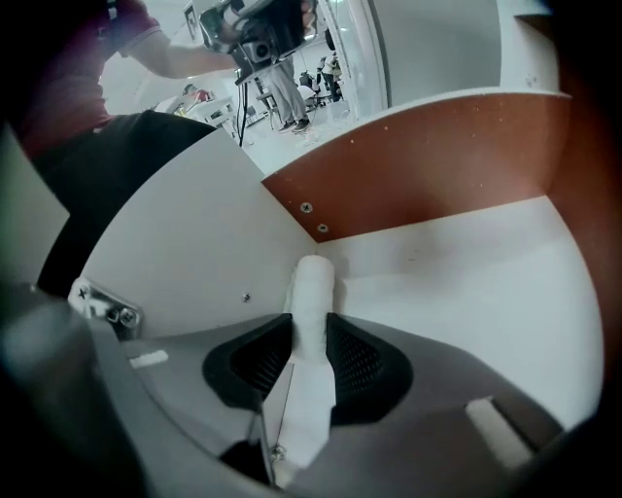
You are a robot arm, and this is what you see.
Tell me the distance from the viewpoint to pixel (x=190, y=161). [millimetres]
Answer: 68 mm
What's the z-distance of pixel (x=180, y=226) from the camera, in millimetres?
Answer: 63 mm
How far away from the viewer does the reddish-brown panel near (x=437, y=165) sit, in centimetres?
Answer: 7.5 cm
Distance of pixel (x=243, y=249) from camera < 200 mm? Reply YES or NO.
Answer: YES
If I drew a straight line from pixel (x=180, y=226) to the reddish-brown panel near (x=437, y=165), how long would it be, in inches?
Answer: 6.4 in
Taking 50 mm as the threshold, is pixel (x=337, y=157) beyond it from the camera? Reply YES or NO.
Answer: YES
